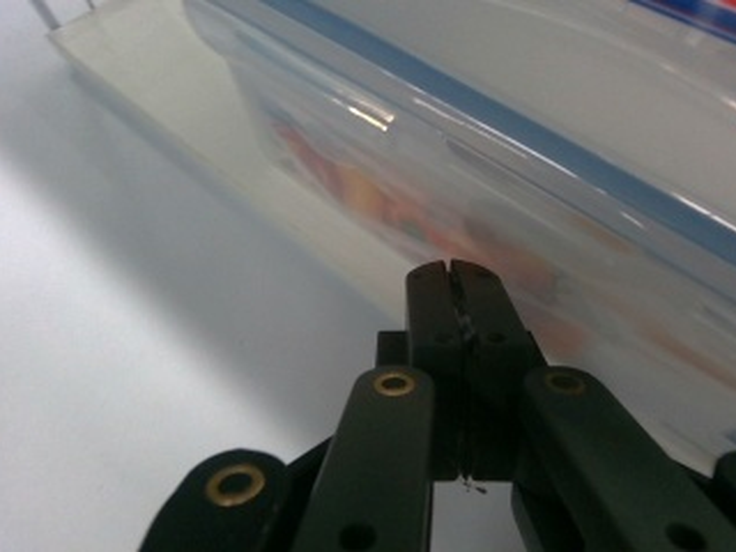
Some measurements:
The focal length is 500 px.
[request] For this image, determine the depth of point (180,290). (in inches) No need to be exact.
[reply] 6 inches.
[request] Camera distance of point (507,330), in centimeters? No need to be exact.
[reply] 8 centimeters.
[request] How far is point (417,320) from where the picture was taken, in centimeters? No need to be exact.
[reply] 8 centimeters.
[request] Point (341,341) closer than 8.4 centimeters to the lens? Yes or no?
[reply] No.
